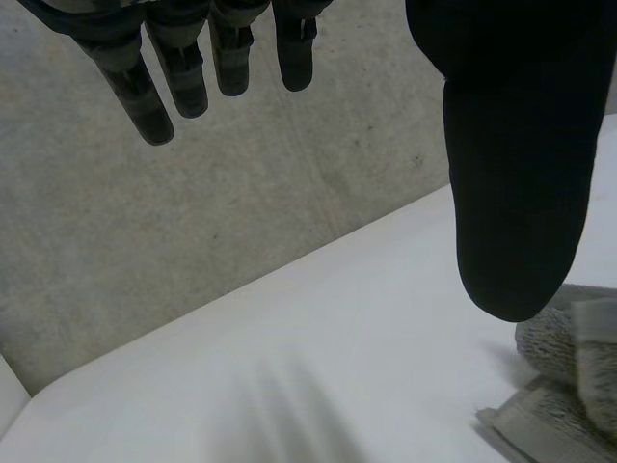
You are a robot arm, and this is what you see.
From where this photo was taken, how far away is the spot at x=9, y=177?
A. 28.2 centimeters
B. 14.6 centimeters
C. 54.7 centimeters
C. 54.7 centimeters
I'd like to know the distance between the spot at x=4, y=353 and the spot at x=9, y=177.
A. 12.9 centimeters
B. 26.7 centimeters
B. 26.7 centimeters
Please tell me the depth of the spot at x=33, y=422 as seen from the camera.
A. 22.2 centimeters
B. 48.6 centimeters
B. 48.6 centimeters
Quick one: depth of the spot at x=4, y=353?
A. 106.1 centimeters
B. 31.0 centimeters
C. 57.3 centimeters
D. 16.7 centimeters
C. 57.3 centimeters
